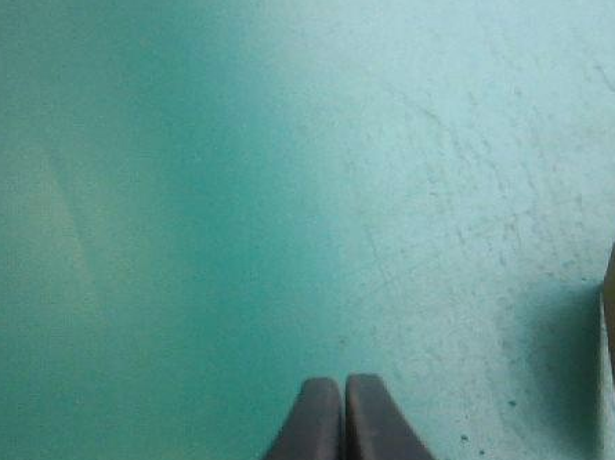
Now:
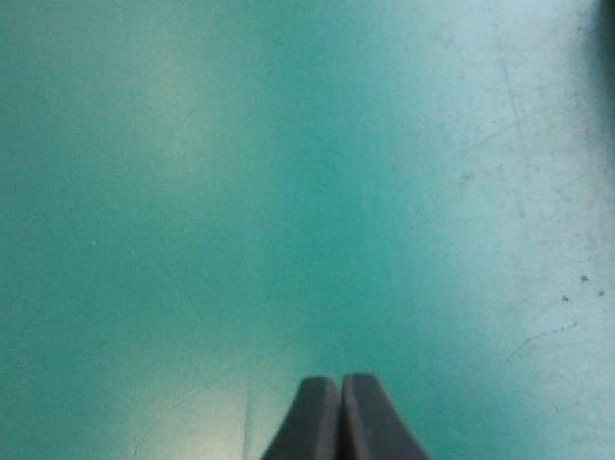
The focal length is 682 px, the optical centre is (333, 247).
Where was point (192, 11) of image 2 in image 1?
[60, 190]
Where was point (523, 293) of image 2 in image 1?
hidden
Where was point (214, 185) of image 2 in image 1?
[86, 368]
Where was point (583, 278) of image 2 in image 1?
[463, 437]
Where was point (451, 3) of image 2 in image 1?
[314, 174]
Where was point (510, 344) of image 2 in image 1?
out of view
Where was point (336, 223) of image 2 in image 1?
[216, 398]
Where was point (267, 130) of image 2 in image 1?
[140, 306]
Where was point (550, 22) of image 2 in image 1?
[407, 189]
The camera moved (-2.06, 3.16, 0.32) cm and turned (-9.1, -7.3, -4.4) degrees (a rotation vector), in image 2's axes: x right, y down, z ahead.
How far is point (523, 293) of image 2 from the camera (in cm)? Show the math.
Same point in image 1: hidden, so can't triangulate
Depth by eye: about 34.6 cm
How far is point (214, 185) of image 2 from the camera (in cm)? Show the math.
Same point in image 1: (86, 368)
Lens distortion: small
Without the rotation = (86, 368) rotated by (9.1, 7.3, 4.4) degrees = (179, 241)
Parallax in y = 241 - 185 = 56 px
Pixels from centre = 241 - 247 = -6 px
Depth = (focal length * move down - pixels from centre * move ahead) / parallax = (682 * 3.16 - (-6) * 0.32) / 56 = (2155.12 - (-1.92)) / 56 = 2157.04 / 56 = 38.5 cm
